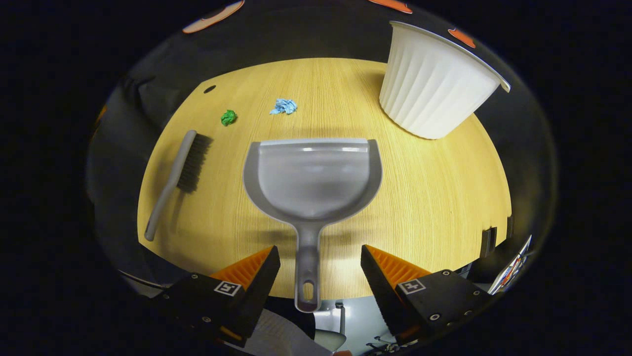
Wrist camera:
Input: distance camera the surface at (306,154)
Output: About 21.2cm.
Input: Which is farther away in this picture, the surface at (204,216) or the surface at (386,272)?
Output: That would be the surface at (204,216).
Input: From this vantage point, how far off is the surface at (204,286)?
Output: It's about 6.3cm away.
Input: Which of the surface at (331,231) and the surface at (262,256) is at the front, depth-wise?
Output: The surface at (262,256), by the look of it.
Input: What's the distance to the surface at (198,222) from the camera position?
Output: Its depth is about 21.2cm.
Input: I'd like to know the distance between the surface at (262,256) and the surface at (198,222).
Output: I get 16.9cm.
